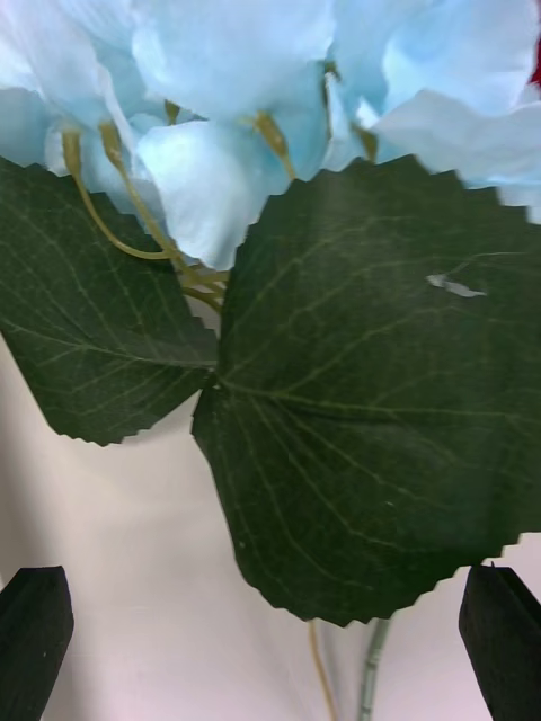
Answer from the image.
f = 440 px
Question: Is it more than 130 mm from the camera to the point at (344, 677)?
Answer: Yep.

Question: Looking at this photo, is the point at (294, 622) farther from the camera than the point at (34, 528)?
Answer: Yep.

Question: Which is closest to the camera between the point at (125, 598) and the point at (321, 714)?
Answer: The point at (125, 598).

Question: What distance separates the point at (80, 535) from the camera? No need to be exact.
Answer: 163 mm.

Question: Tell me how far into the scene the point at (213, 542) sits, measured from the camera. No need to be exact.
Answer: 175 mm.

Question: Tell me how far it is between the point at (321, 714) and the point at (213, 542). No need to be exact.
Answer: 107 mm.

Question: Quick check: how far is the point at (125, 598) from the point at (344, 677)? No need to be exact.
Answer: 109 mm.

